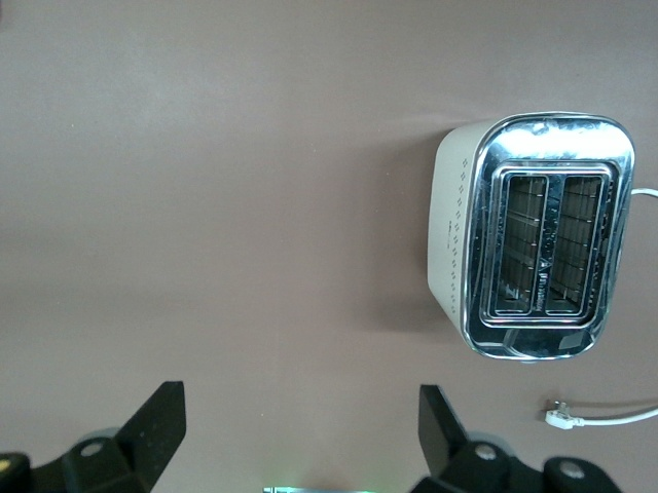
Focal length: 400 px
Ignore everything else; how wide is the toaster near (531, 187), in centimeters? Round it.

21 cm.

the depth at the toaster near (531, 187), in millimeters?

394 mm.

